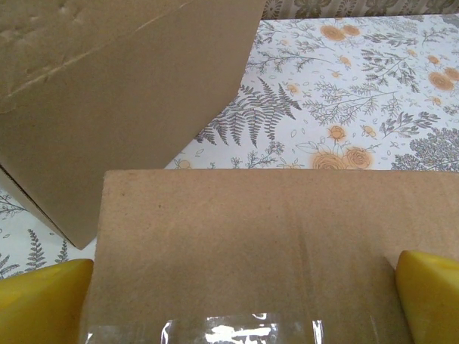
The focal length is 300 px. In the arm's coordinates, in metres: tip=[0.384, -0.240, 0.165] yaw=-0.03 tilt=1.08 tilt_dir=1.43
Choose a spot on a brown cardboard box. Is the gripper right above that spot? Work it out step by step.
Brown cardboard box: pixel (198, 243)
Going straight down, the gripper lands at: (244, 270)
Error right in the picture ≈ -0.015 m
Error up in the picture ≈ 0.005 m
Picture right, in the arm's axes = (cos(yaw), sin(yaw)) = (cos(-0.03), sin(-0.03)) = (1.000, -0.030)
Picture up, in the arm's axes = (-sin(yaw), cos(yaw)) = (0.030, 1.000)
Move = error right · picture right + error up · picture up = -0.015 · (1.000, -0.030) + 0.005 · (0.030, 1.000) = (-0.015, 0.005) m
New position = tip + move = (0.384, -0.240) + (-0.015, 0.005) = (0.369, -0.235) m
Length of the move = √((-0.015)² + 0.005²) = 0.016 m
Lined up (within 0.02 m)? 0.016 < 0.02, so yes
